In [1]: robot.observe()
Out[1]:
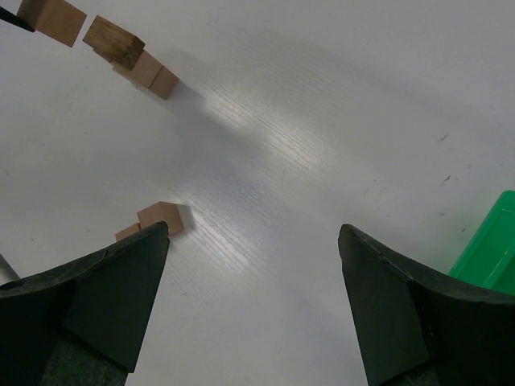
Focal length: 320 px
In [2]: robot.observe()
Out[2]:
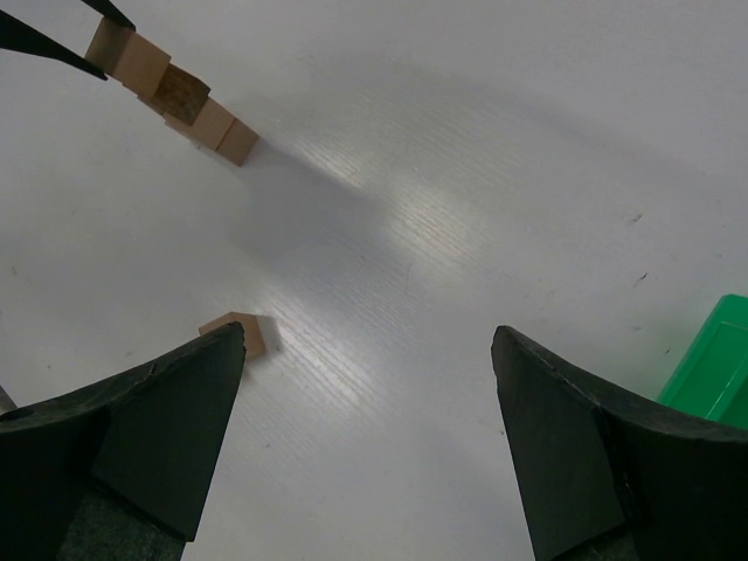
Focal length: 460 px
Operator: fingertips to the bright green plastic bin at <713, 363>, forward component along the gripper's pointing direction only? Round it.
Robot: 3 cm
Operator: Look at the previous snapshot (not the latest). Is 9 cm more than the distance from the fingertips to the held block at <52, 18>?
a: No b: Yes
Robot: a: No
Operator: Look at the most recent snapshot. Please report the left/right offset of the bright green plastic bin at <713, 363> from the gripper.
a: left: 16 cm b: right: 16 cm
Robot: b: right: 16 cm
